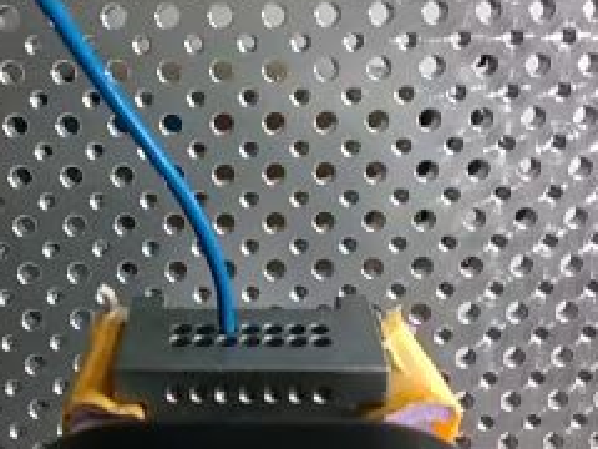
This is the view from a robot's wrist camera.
* **estimated depth of the perforated metal table near (x=512, y=163):** 0.305 m
* **measured depth of the dark rectangular connector near (x=252, y=350):** 0.112 m
* **depth to pixel (x=38, y=278):** 0.298 m
* **nearer of pixel (x=108, y=387) and pixel (x=399, y=120):** pixel (x=108, y=387)
* **distance between pixel (x=250, y=66) and pixel (x=519, y=200):** 0.120 m
* **pixel (x=399, y=53) camera depth:** 0.291 m
* **pixel (x=519, y=200) depth:** 0.309 m
